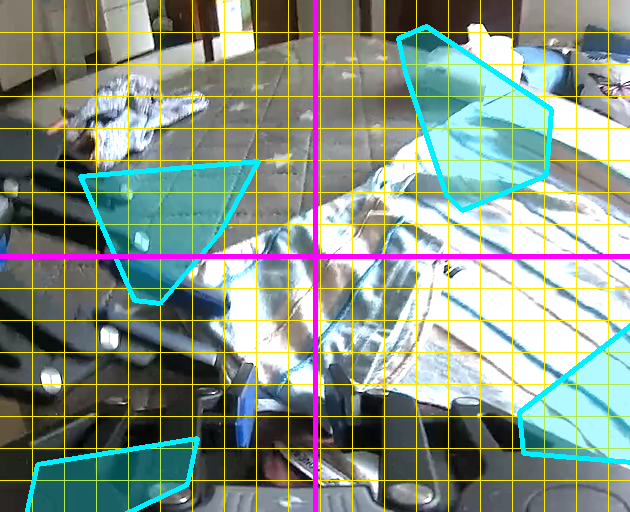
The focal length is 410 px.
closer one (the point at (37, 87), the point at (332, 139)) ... The point at (332, 139)
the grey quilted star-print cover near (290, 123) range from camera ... 16.0 inches
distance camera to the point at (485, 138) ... 14.6 inches
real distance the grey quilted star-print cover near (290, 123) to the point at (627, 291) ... 13.4 inches
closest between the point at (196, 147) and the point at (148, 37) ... The point at (196, 147)
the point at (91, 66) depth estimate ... 136.2 inches
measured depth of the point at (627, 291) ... 8.8 inches
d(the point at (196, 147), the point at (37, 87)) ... 169.2 inches
